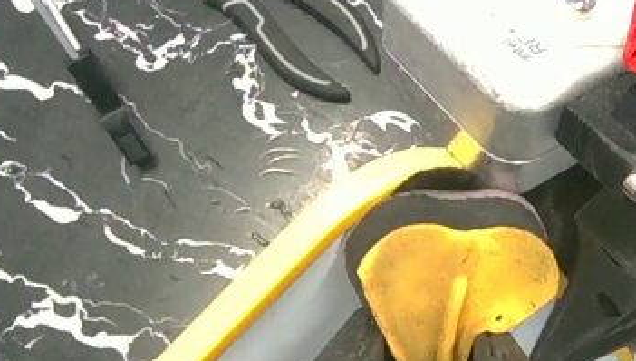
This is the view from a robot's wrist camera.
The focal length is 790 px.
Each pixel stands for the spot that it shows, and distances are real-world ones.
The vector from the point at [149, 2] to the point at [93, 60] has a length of 2 inches.
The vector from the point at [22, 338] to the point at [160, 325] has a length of 3 inches.
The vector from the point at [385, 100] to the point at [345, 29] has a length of 2 inches.
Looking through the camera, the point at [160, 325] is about 17 inches away.
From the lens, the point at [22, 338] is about 18 inches away.
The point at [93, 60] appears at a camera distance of 18 inches.
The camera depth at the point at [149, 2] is 19 inches.
